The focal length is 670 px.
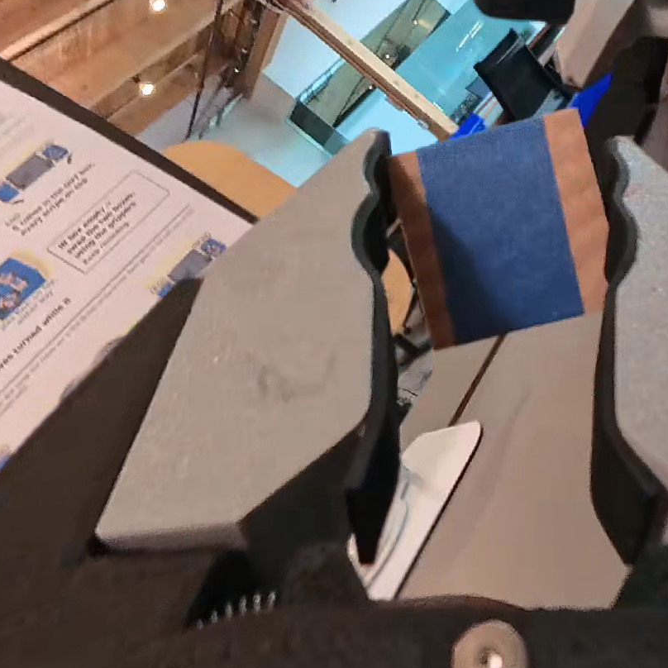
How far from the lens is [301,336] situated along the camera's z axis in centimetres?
8.8

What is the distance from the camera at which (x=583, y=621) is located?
0.179 ft

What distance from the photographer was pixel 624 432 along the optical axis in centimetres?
7.0

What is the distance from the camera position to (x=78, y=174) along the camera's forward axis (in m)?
0.552

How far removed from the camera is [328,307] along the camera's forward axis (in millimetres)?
91
